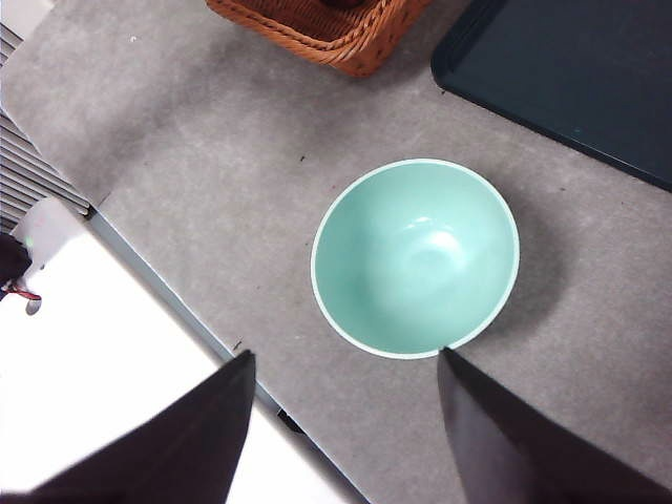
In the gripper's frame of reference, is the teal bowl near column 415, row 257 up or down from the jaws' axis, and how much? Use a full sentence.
For the arm to point straight at the teal bowl near column 415, row 257, its up/down shift in the gripper's frame is 2 inches down.
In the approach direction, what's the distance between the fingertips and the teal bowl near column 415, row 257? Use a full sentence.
The forward offset of the teal bowl near column 415, row 257 from the gripper's fingertips along the gripper's axis is 7 inches.
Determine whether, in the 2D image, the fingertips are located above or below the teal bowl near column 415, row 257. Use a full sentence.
In the 2D image, the fingertips are below the teal bowl near column 415, row 257.
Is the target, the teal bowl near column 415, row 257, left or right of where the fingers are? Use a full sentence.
In this image, the teal bowl near column 415, row 257 sits on the gripper's right.
